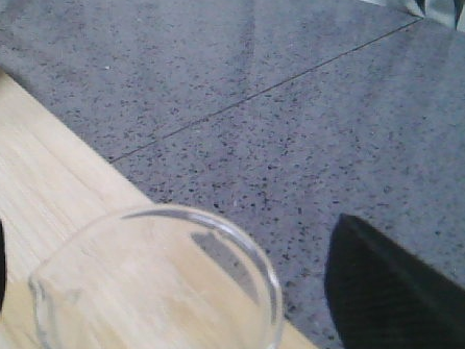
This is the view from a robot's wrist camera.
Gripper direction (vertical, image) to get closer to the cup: down.
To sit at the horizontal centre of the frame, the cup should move right.
